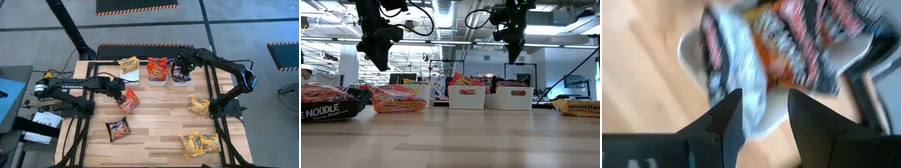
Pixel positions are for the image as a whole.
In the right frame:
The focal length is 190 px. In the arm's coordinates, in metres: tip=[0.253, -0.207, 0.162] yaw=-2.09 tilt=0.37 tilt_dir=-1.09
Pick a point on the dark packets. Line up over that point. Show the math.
Dark packets: pixel (804, 35)
Spot straight below the gripper: (744, 80)
Error right in the image ≈ 0.066 m
Error up in the image ≈ 0.046 m
Image right, in the arm's axes = (cos(yaw), sin(yaw)) = (cos(-2.09), sin(-2.09)) = (-0.496, -0.868)
Image up, in the arm's axes = (-sin(yaw), cos(yaw)) = (0.868, -0.496)
Move = error right × image right + error up × image up = 0.066 × (-0.496, -0.868) + 0.046 × (0.868, -0.496) = (0.007, -0.080) m
Goal = tip + move = (0.253, -0.207) + (0.007, -0.080) = (0.260, -0.287) m
Length of the move = √(0.007² + (-0.080)²) = 0.080 m
Lined up before moving (within 0.02 m)? 0.080 ≥ 0.02, so no
